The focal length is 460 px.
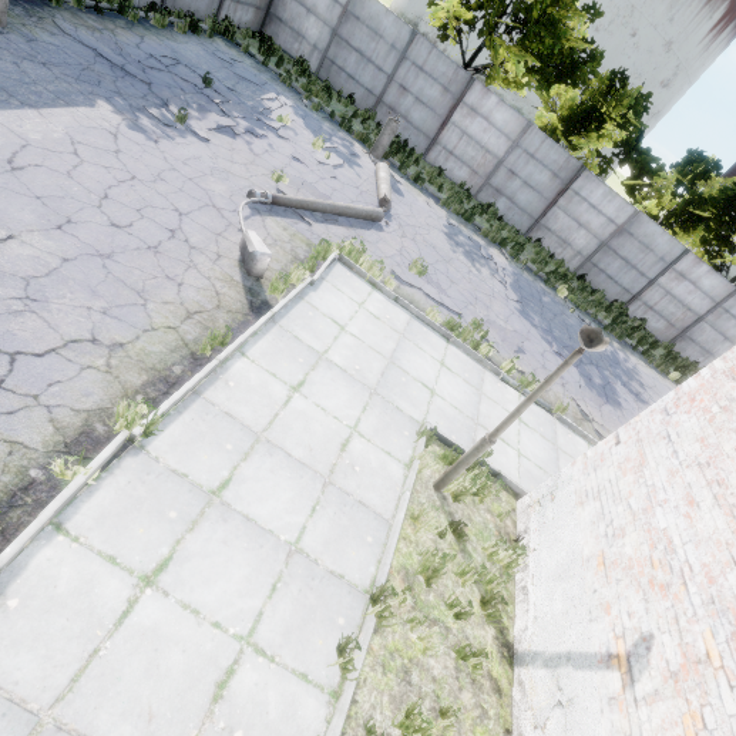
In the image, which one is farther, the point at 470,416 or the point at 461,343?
the point at 461,343

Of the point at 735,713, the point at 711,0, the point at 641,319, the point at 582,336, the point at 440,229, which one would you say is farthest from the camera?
the point at 711,0

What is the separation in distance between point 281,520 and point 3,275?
166 inches

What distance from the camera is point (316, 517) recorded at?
17.8 ft

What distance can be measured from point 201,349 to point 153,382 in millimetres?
862

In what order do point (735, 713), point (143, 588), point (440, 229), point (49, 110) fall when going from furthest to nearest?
point (440, 229) > point (49, 110) > point (143, 588) > point (735, 713)

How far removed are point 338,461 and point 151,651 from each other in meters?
2.81

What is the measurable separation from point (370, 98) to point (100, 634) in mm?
20803

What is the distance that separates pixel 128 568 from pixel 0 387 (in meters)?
2.17

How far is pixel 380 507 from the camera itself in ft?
19.7

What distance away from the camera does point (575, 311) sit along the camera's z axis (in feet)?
55.0

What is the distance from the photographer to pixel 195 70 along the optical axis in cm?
1251

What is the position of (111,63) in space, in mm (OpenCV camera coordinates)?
(-5657, -6786, 10211)

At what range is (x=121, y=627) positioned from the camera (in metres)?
3.89

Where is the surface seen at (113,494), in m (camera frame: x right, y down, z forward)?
(-2.37, 1.18, 4.50)

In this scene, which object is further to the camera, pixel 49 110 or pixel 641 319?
pixel 641 319

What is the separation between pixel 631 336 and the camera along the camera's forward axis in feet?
59.1

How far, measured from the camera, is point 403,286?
10526 mm

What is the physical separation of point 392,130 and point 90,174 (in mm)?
10839

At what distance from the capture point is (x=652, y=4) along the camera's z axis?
5938 cm

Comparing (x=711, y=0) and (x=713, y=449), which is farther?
(x=711, y=0)

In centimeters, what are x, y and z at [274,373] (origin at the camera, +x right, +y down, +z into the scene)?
(-131, 7, 658)

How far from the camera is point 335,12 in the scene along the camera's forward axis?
18016 millimetres
